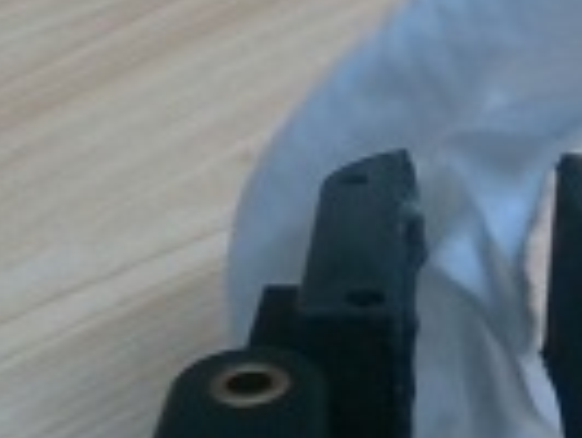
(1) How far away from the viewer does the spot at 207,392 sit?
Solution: approximately 7.3 centimetres
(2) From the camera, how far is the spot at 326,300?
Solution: approximately 8.0 centimetres
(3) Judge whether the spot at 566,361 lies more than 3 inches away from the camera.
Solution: yes
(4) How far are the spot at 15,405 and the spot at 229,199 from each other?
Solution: approximately 6.2 centimetres
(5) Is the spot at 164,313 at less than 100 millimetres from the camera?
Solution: no
